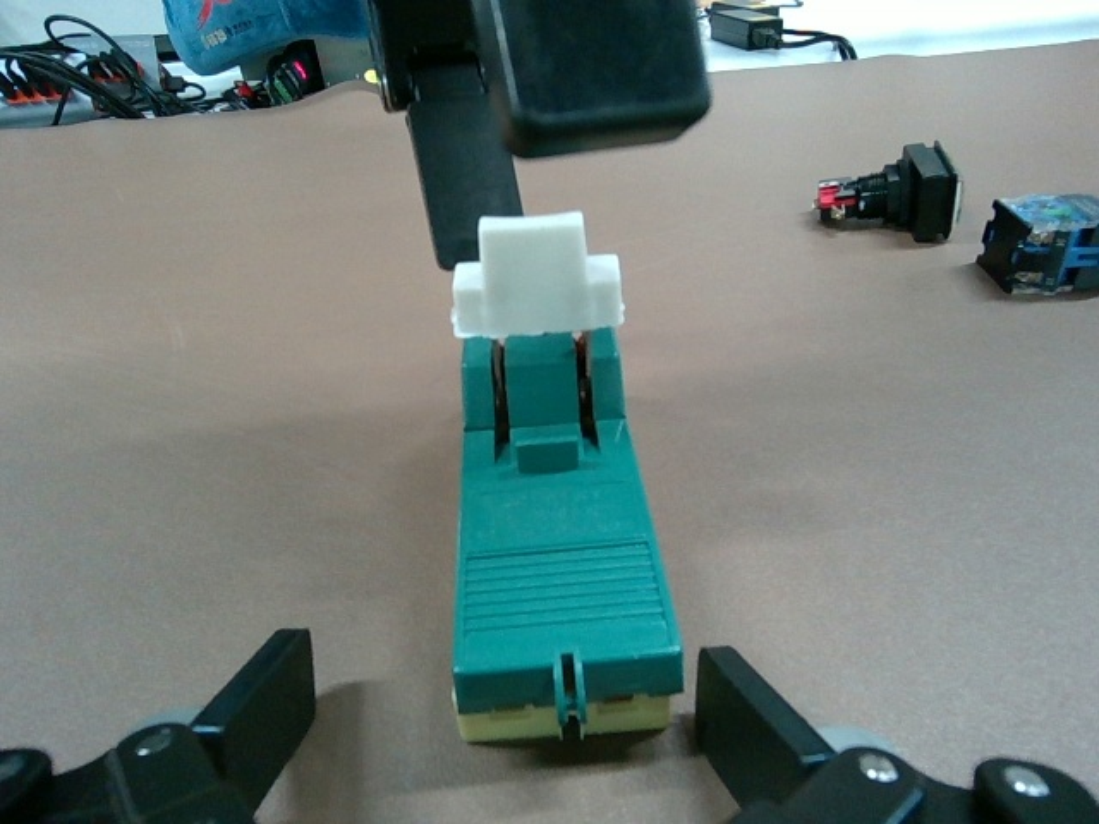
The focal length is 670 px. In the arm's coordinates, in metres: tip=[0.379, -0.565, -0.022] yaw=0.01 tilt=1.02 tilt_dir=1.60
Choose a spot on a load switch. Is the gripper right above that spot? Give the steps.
Load switch: at (558, 533)
Where the gripper would land: (513, 670)
Error right in the picture ≈ 0.013 m
Error up in the picture ≈ 0.007 m
Picture right, in the arm's axes = (cos(yaw), sin(yaw)) = (cos(0.01), sin(0.01)) = (1.000, 0.010)
Picture up, in the arm's axes = (-sin(yaw), cos(yaw)) = (-0.010, 1.000)
Move = error right × picture right + error up × picture up = 0.013 × (1.000, 0.010) + 0.007 × (-0.010, 1.000) = (0.013, 0.007) m
Goal = tip + move = (0.379, -0.565) + (0.013, 0.007) = (0.392, -0.558) m
Length of the move = √(0.013² + 0.007²) = 0.015 m
Lined up (within 0.02 m)? 0.015 < 0.02, so yes
